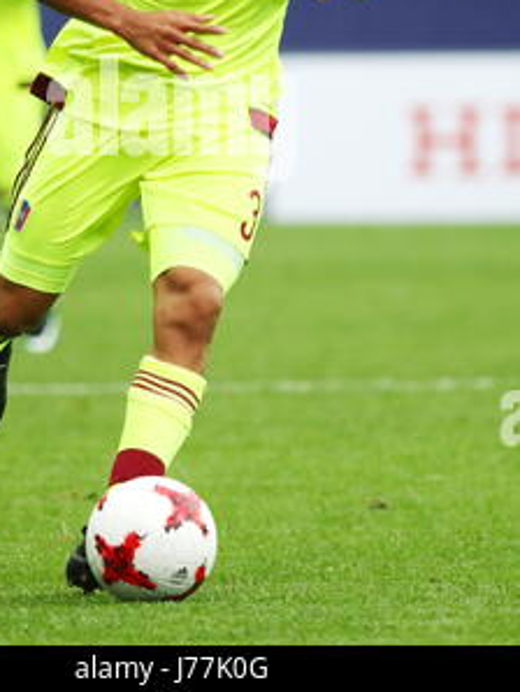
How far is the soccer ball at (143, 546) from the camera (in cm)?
542.2
